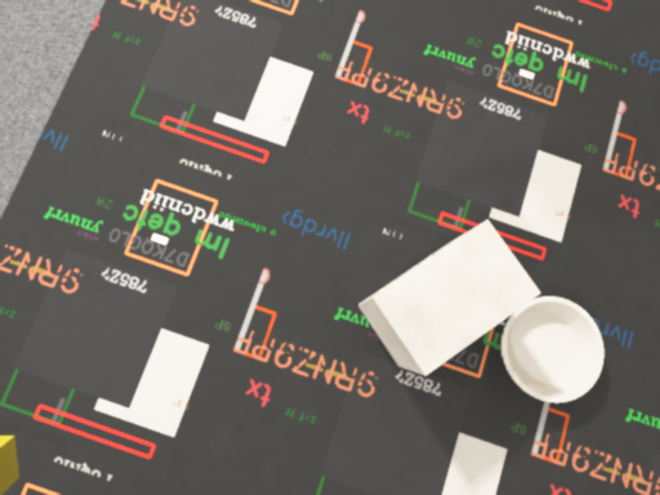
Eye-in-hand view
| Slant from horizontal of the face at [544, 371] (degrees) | 0 |
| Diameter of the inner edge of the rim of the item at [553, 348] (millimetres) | 64 |
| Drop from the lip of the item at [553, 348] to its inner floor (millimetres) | 16 |
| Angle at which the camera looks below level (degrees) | 80 |
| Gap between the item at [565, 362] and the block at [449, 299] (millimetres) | 12 |
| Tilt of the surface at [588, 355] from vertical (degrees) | 20 |
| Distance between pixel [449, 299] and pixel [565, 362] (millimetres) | 131 |
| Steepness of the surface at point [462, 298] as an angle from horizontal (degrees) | 0 |
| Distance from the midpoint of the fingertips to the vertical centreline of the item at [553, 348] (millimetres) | 163 |
